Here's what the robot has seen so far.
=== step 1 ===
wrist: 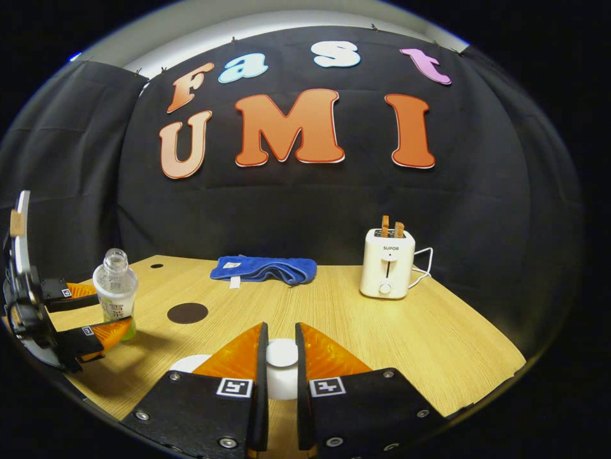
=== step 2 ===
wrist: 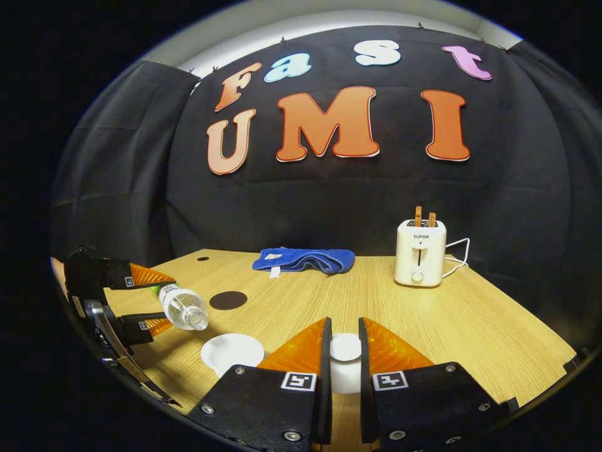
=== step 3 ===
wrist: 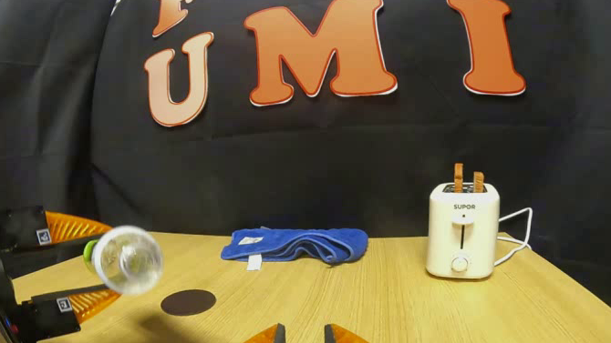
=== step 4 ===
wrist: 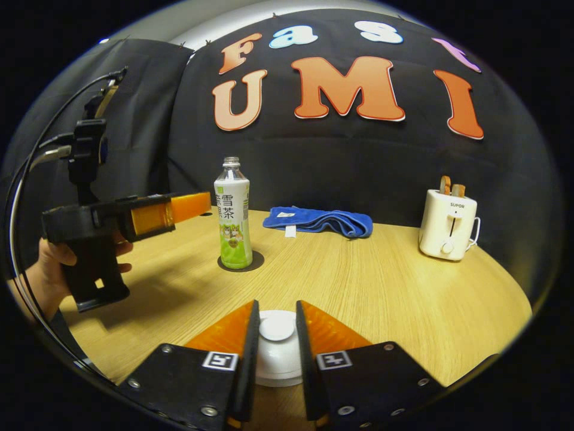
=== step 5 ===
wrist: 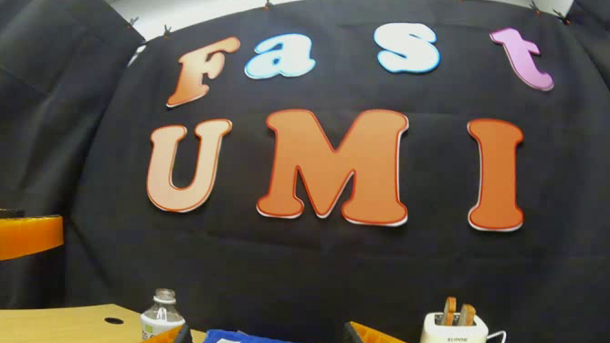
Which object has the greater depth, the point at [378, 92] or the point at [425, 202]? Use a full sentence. For the point at [378, 92] versus the point at [425, 202], the deeper object is the point at [378, 92].
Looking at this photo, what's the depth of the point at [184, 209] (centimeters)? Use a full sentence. The range from the camera to the point at [184, 209] is 71.1 centimetres.
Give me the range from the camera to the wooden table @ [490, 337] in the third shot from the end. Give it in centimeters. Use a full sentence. The depth at the wooden table @ [490, 337] in the third shot from the end is 22.5 centimetres.
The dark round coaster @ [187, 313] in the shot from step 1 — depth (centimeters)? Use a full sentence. The distance from the camera to the dark round coaster @ [187, 313] in the shot from step 1 is 35.4 centimetres.
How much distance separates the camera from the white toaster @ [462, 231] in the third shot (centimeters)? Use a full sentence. The white toaster @ [462, 231] in the third shot sits 38.2 centimetres from the camera.
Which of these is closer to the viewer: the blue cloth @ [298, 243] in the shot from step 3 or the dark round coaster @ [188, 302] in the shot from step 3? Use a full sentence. Comparing the blue cloth @ [298, 243] in the shot from step 3 with the dark round coaster @ [188, 302] in the shot from step 3, the nearer to the camera is the dark round coaster.
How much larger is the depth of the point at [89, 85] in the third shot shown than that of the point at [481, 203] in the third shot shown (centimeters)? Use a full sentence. The offset in depth of the point at [89, 85] in the third shot shown relative to the point at [481, 203] in the third shot shown is 48.6 centimetres.
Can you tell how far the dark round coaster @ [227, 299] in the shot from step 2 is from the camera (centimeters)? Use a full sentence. Measured from the camera, the dark round coaster @ [227, 299] in the shot from step 2 is 43.5 centimetres away.
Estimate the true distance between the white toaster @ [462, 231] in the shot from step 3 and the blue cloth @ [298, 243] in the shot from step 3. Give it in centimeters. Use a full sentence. Between the white toaster @ [462, 231] in the shot from step 3 and the blue cloth @ [298, 243] in the shot from step 3, the distance is 34.0 centimetres.
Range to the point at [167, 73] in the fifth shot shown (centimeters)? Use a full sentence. The depth at the point at [167, 73] in the fifth shot shown is 95.1 centimetres.
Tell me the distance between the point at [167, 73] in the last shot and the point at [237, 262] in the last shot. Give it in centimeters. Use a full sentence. The 3D distance between the point at [167, 73] in the last shot and the point at [237, 262] in the last shot comes to 81.6 centimetres.
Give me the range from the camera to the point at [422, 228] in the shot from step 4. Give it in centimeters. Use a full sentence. The camera is separated from the point at [422, 228] in the shot from step 4 by 40.0 centimetres.
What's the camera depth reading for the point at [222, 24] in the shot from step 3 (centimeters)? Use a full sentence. From where the picture was taken, the point at [222, 24] in the shot from step 3 is about 69.6 centimetres away.
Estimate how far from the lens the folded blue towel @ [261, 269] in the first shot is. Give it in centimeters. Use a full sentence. The folded blue towel @ [261, 269] in the first shot appears at a camera distance of 57.6 centimetres.
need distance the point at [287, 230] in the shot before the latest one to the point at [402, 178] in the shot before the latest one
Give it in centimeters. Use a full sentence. The direct distance between the point at [287, 230] in the shot before the latest one and the point at [402, 178] in the shot before the latest one works out to 39.5 centimetres.
